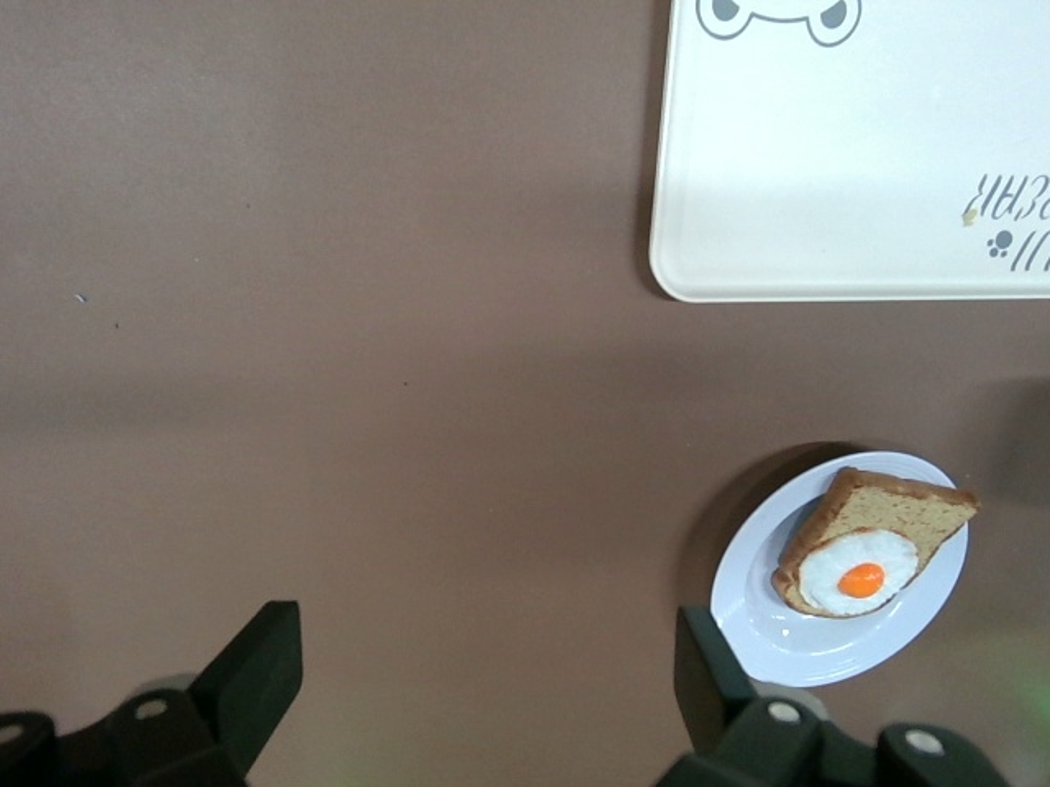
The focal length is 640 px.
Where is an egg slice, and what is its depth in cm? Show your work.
Location: (858, 569)
Edge pixels: (801, 591), (916, 553)
Span in the image = sqrt((916 - 801)^2 + (591 - 553)^2) = 121 px
Actual span: about 9.1 cm
Distance from the camera = focal length * actual span / span in the image = 640 * 9.1 / 121 = 48.1 cm
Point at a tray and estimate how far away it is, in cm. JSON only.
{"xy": [855, 151], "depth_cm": 40.9}
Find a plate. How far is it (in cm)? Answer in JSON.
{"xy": [785, 646], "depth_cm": 52.5}
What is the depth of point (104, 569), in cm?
42.1
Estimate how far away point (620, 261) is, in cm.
40.9
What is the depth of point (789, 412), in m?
0.474
